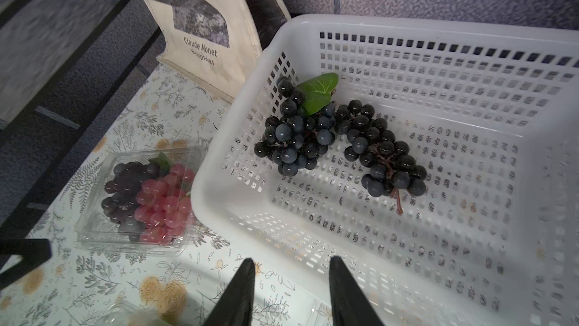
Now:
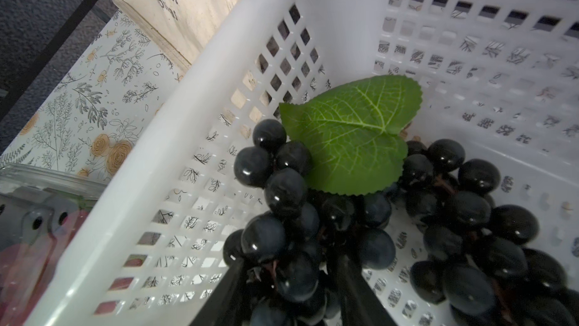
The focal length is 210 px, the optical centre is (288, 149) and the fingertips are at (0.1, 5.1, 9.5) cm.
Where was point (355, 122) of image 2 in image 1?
[314, 91]
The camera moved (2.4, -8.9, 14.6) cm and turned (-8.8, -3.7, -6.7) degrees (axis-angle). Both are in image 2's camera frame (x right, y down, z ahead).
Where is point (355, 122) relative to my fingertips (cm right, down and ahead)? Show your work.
Same point in image 1: (314, 91)
Lens distortion: small, but non-square pixels can throw off triangulation
Estimated depth ≈ 10.7 cm
Right of the camera = (x - centre x) × depth / focal length = (355 - 288) × 10.7 / 210 = 3.4 cm
Down from the camera = (y - centre y) × depth / focal length = (122 - 149) × 10.7 / 210 = -1.4 cm
Offset = (right, down, depth) - fingertips = (3.4, -1.4, 10.7) - (0.1, 5.1, 9.5) = (3.3, -6.5, 1.2) cm
Is that point where the fingertips would close? no
